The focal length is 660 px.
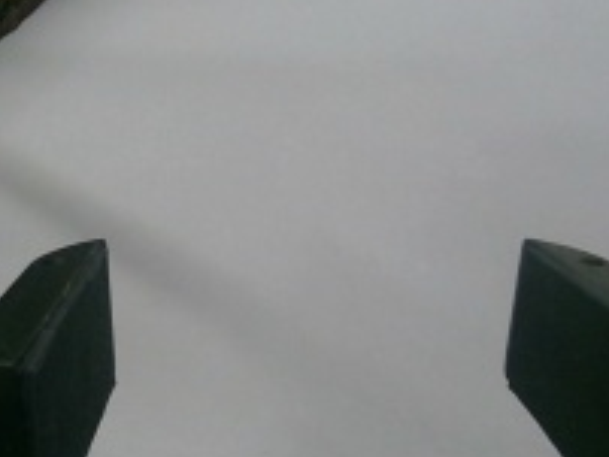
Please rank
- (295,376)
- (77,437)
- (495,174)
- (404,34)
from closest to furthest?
1. (77,437)
2. (295,376)
3. (495,174)
4. (404,34)

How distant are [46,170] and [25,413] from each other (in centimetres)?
24.8

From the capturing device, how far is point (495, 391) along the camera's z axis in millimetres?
192

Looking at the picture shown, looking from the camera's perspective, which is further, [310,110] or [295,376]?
[310,110]

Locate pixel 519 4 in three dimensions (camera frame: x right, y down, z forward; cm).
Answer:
(8.7, -9.1, 27.9)

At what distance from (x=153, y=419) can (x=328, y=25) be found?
188mm

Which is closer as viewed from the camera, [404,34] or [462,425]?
[462,425]

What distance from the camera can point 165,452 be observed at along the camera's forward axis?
0.203 meters

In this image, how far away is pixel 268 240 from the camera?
24.1 centimetres

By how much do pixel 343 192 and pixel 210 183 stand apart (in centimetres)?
5.6

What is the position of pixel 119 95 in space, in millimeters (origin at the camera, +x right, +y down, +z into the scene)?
(-89, -64, 312)

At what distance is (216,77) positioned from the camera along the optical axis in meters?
0.301

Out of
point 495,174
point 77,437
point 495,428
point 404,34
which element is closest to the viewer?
point 77,437

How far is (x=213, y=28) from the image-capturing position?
32.1 cm

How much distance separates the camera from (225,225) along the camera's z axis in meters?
0.250

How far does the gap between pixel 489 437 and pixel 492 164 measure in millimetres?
97

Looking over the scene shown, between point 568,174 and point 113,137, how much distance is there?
188 millimetres

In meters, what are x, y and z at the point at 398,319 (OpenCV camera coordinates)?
(0.029, 0.029, 0.211)

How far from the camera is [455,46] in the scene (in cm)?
27.5

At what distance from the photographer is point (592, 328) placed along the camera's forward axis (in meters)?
0.086

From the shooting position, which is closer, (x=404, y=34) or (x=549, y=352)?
(x=549, y=352)

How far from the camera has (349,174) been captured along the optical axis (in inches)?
9.84
